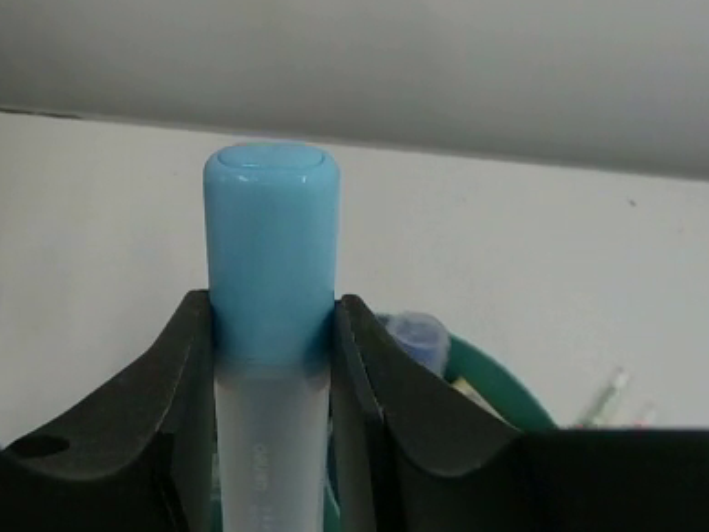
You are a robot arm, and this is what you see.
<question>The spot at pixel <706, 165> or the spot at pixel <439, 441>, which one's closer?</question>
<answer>The spot at pixel <439, 441> is in front.</answer>
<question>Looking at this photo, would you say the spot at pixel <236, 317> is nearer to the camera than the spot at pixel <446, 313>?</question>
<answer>yes</answer>
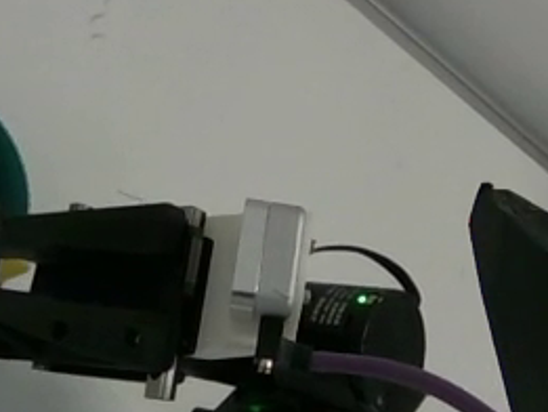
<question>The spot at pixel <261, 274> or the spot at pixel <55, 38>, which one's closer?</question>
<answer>The spot at pixel <261, 274> is in front.</answer>
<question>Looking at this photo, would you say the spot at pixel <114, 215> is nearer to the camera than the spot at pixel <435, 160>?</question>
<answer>yes</answer>
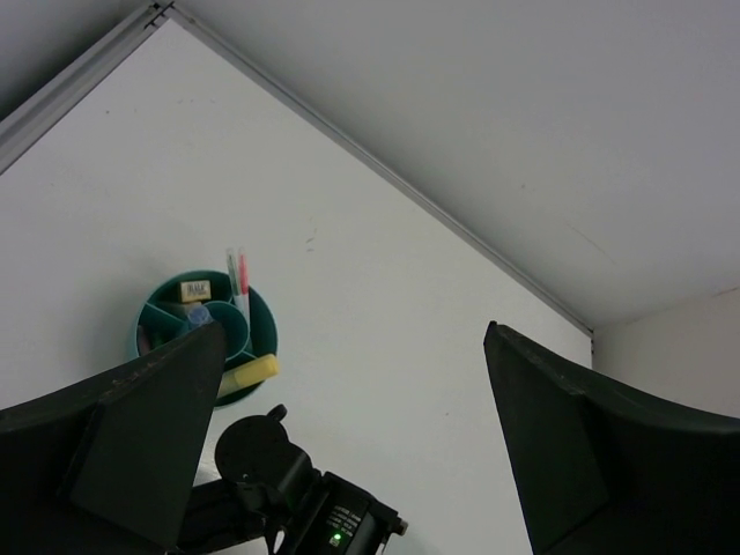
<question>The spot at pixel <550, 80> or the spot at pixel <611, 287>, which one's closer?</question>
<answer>The spot at pixel <550, 80> is in front.</answer>
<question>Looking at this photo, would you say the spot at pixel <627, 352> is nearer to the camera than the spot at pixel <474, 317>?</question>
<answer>no</answer>
